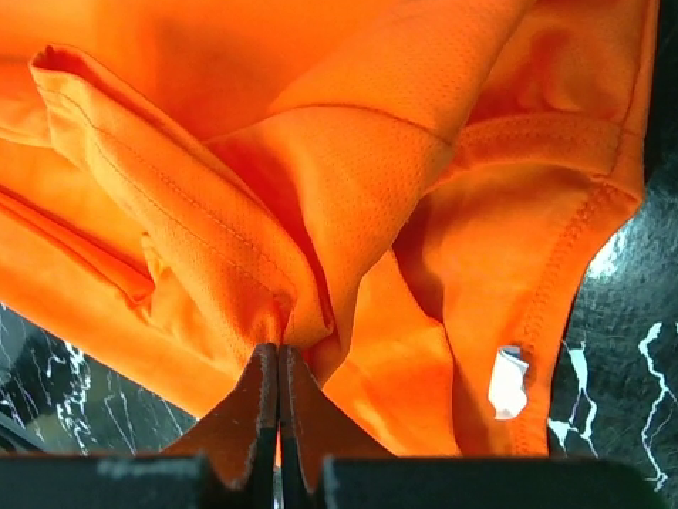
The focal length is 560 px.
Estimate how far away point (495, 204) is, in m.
0.180
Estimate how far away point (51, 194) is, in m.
0.334
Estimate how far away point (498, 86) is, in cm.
16.0
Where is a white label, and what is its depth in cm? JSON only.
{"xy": [510, 383], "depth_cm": 20.2}
